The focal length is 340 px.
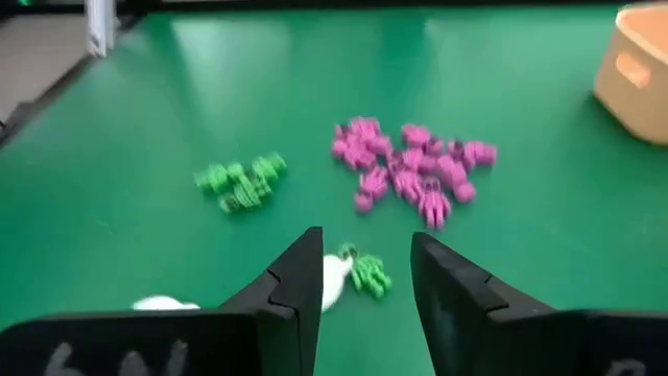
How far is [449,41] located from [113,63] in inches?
15.20

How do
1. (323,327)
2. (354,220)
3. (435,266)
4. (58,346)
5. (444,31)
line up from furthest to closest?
(444,31), (354,220), (323,327), (435,266), (58,346)

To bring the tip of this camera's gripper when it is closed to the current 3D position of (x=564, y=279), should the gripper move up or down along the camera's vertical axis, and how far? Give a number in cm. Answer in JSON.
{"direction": "down", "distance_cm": 3.4}

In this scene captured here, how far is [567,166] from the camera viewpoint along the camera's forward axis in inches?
9.62

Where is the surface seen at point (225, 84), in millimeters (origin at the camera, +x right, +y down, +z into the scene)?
(-114, -106, 346)

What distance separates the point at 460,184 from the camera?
22.7 centimetres

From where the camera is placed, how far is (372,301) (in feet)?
0.622

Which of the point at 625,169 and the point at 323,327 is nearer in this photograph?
the point at 323,327

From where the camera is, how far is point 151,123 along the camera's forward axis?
310mm

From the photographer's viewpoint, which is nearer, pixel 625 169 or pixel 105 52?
pixel 625 169

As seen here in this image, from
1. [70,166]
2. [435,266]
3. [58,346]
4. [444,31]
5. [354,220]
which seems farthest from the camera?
[444,31]

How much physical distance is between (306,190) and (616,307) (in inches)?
7.65

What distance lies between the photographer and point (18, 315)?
0.196 metres

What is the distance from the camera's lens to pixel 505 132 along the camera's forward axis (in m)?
0.272

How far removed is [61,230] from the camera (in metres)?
0.236

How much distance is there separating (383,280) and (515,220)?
9.8 centimetres

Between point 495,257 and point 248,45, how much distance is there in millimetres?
348

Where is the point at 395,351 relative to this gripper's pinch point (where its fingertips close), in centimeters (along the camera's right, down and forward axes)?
(1.9, 6.5, 6.3)

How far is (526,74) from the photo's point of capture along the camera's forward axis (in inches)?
12.62

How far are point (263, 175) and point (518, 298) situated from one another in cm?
20.1

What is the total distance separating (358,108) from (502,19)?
23.4 cm

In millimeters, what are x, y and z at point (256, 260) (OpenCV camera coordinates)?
(-50, 45, 211)

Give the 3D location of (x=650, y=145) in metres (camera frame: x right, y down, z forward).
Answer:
(0.236, -0.032, 0.252)

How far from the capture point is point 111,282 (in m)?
0.207

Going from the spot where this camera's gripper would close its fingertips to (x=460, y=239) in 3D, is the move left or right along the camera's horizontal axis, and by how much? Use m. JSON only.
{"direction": "right", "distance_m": 0.067}

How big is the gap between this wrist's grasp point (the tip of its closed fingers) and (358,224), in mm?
115

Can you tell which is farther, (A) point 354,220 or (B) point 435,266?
(A) point 354,220
